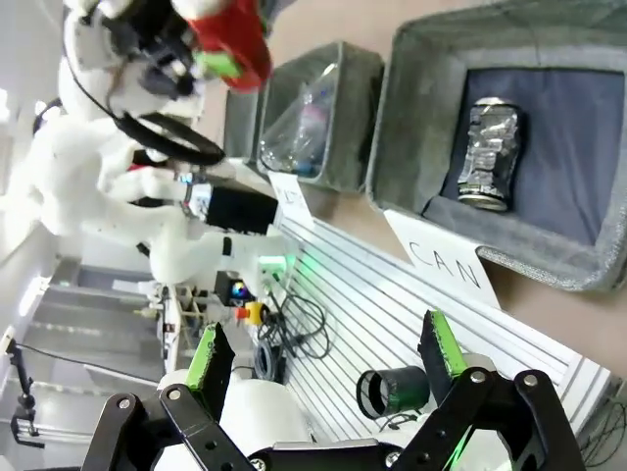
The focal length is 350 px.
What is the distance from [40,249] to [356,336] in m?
5.154

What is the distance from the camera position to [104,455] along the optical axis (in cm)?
7.0

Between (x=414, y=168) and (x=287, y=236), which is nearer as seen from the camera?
(x=414, y=168)

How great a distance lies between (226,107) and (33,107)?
360.3 centimetres

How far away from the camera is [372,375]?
0.553m

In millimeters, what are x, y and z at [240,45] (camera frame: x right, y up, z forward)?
(-59, 159, 254)

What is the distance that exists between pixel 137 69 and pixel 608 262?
1.548 feet

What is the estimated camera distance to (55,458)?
2.006 metres

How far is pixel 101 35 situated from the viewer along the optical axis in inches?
11.53

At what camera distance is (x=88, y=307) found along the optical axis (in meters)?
4.196

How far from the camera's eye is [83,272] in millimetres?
4938

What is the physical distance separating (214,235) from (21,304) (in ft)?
13.782

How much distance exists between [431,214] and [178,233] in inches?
28.07

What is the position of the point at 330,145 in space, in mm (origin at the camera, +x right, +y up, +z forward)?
(23, 137, 489)

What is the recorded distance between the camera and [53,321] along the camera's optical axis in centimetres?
357.7

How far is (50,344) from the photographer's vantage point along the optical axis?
126.06 inches

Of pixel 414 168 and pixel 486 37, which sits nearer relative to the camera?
pixel 486 37

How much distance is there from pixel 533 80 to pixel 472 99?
0.085m

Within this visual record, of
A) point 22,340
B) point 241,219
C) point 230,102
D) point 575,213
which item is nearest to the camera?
point 575,213

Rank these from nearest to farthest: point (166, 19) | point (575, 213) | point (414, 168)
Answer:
point (575, 213)
point (166, 19)
point (414, 168)

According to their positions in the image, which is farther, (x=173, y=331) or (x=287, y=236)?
(x=173, y=331)

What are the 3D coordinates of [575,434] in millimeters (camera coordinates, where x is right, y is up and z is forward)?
(335, -244, 320)

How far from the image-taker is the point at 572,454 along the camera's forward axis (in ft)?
0.195
